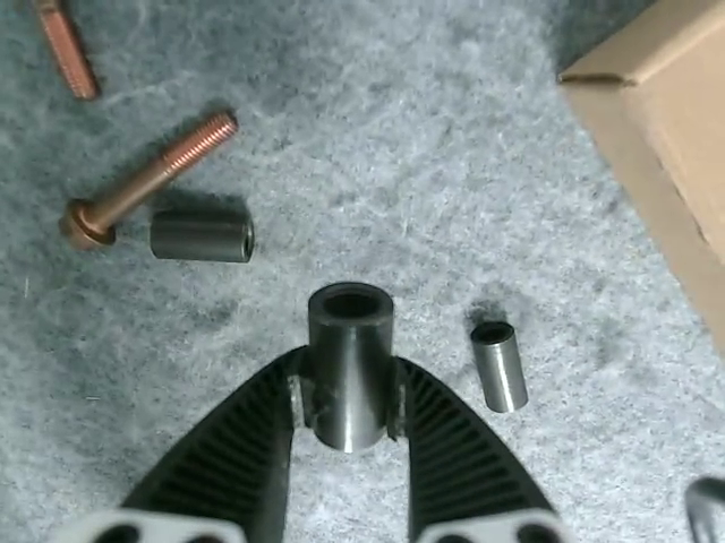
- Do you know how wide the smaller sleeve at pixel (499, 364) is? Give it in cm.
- 1.7 centimetres
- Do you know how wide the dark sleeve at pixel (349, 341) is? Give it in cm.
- 2.1 centimetres
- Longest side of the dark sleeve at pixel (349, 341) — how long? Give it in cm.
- 3.9 centimetres
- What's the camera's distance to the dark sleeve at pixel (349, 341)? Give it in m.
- 0.107 metres
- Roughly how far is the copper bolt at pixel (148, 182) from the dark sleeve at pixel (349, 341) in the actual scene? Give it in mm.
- 118 millimetres
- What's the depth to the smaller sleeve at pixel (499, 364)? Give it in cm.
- 20.1 centimetres
